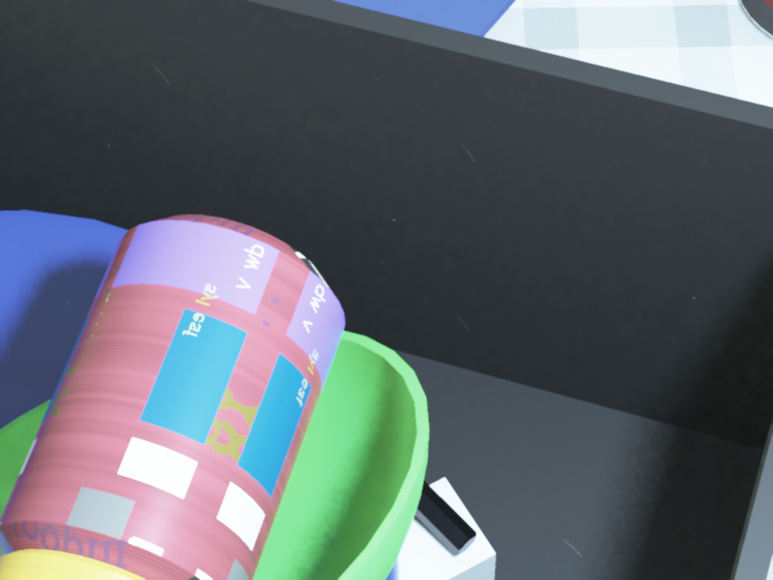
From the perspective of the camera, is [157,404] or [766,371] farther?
[766,371]

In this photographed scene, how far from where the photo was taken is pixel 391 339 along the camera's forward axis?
2.409ft

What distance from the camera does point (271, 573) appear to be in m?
0.574

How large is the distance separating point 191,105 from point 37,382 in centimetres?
9.5

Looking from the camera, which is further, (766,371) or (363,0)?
(363,0)

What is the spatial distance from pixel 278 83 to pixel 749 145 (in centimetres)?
13.7

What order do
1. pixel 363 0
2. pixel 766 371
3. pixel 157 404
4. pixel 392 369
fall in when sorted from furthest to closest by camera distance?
pixel 363 0 → pixel 766 371 → pixel 392 369 → pixel 157 404

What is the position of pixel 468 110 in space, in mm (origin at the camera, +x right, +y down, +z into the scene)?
(23, -50, 615)

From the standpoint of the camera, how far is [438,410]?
0.727m

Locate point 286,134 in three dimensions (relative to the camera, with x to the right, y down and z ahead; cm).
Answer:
(-3.0, -4.6, 65.4)

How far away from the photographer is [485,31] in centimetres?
81.3

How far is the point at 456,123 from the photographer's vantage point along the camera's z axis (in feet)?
2.040

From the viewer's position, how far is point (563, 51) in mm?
810

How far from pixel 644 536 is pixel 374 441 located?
0.157m

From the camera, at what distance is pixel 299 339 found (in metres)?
0.547

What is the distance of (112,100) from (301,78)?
71 millimetres

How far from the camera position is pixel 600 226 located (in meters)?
0.642

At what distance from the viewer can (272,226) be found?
2.293ft

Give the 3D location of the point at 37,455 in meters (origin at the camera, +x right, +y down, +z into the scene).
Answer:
(-0.084, 0.040, 0.530)

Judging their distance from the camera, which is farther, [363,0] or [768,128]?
[363,0]

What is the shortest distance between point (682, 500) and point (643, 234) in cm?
11.1

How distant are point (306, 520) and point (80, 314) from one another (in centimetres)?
9.6

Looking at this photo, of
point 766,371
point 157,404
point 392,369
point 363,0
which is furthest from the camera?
point 363,0
